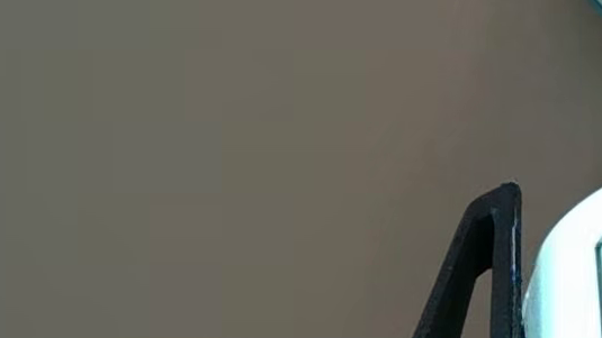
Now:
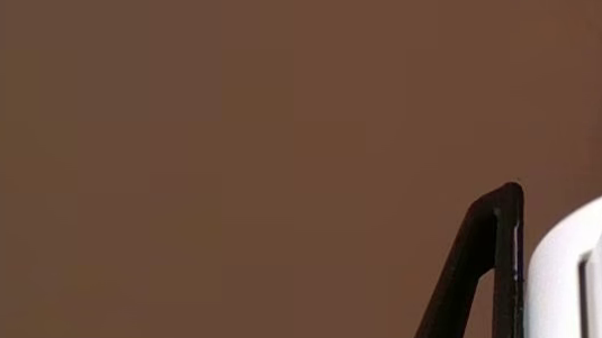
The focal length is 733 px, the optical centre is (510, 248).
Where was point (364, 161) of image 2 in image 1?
[213, 12]
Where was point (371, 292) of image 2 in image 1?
[205, 168]
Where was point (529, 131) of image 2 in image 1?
[408, 16]
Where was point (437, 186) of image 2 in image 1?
[296, 59]
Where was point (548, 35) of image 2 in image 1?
out of view
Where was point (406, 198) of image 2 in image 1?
[259, 65]
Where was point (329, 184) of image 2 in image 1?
[167, 32]
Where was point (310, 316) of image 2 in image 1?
[126, 184]
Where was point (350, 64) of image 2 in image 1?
out of view
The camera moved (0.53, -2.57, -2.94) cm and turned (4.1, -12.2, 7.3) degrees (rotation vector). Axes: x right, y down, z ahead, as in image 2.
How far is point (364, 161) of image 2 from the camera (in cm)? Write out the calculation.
In image 1: (213, 12)
Lens distortion: small
With the camera's turn undone = (213, 12) rotated by (-4.1, 12.2, -7.3) degrees = (364, 108)
Shift in y = 108 − 161 = -53 px
Pixels from centre = 108 − 248 = -140 px
Depth = (focal length × move down − pixels from centre × move ahead) ÷ shift = (733 × (-2.57) − (-140) × (-2.94)) ÷ (-53) = (-1883.81 − 411.6) ÷ (-53) = -2295.41 ÷ (-53) = 43.3 cm
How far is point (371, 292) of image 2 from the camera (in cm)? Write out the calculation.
In image 1: (205, 168)
Lens distortion: small
With the camera's turn undone = (205, 168) rotated by (-4.1, 12.2, -7.3) degrees = (372, 251)
Shift in y = 251 − 292 = -41 px
Pixels from centre = 251 − 248 = 3 px
Depth = (focal length × move down − pixels from centre × move ahead) ÷ shift = (733 × (-2.57) − 3 × (-2.94)) ÷ (-41) = (-1883.81 − (-8.82)) ÷ (-41) = -1874.99 ÷ (-41) = 45.7 cm
